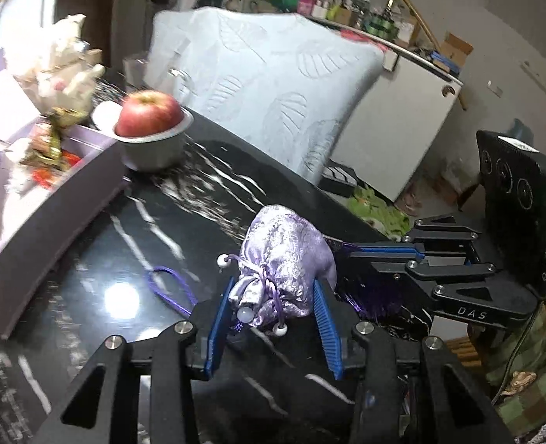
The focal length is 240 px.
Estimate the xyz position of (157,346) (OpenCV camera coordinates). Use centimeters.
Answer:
(-3.9, 4.2, 6.6)

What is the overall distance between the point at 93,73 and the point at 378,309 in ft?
1.671

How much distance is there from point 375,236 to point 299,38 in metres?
0.400

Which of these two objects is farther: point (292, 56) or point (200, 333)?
point (292, 56)

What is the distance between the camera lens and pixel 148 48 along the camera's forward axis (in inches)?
79.50

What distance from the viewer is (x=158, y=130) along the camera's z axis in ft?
0.678

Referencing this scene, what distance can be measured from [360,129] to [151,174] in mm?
1455

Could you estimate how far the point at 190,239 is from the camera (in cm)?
20.6

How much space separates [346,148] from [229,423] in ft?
5.381

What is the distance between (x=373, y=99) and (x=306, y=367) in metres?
1.497

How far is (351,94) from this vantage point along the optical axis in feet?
1.112

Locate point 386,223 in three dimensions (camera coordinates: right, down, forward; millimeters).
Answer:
(709, 10, 1374)

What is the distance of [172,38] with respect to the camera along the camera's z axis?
63.6cm

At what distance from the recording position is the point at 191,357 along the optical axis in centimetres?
6.8

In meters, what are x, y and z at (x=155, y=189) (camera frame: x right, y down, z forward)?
(-0.127, -0.035, 0.235)

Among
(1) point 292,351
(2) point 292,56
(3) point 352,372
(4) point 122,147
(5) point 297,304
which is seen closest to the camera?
(3) point 352,372

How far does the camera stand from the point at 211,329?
7.9 centimetres

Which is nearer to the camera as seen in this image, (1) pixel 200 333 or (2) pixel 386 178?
(1) pixel 200 333

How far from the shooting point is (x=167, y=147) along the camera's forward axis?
0.747 feet

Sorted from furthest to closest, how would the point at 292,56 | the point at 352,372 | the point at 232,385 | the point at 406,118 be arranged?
the point at 406,118, the point at 292,56, the point at 232,385, the point at 352,372

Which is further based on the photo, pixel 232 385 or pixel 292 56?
pixel 292 56

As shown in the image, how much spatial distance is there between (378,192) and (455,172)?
3.902 ft

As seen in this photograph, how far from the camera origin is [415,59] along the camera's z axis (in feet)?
3.098
